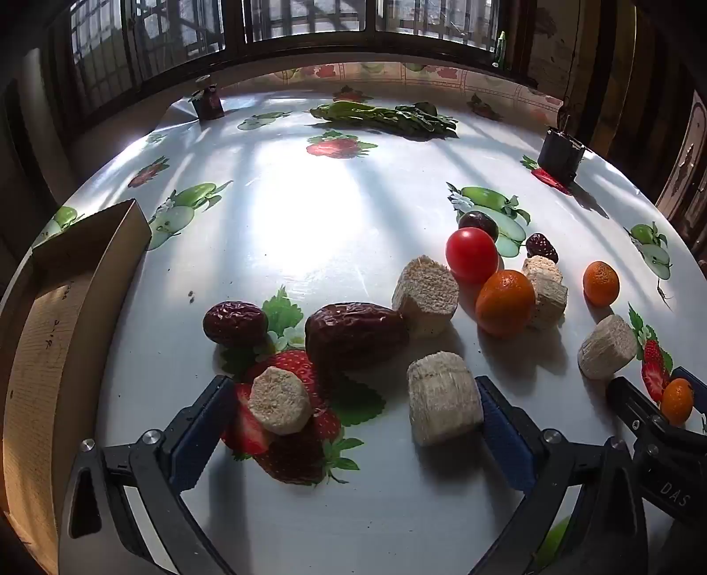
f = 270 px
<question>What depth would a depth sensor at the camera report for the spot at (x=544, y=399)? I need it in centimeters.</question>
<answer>10.3</answer>
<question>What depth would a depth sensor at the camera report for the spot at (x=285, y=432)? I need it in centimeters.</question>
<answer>8.8</answer>
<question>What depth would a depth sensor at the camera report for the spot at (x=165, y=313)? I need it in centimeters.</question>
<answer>13.2</answer>
